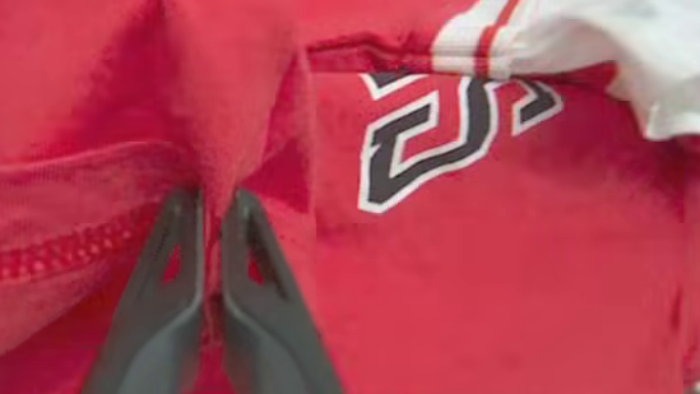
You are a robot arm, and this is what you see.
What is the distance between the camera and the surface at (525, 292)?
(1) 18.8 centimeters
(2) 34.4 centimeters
1
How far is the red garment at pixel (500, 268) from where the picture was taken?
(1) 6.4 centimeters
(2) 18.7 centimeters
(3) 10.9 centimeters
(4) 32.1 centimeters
2
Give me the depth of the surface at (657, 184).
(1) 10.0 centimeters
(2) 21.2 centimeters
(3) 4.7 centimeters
2
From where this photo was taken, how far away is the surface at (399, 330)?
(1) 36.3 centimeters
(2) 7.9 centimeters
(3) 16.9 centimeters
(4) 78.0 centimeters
3
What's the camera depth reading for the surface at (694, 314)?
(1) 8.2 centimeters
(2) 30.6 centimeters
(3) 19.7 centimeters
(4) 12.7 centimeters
3
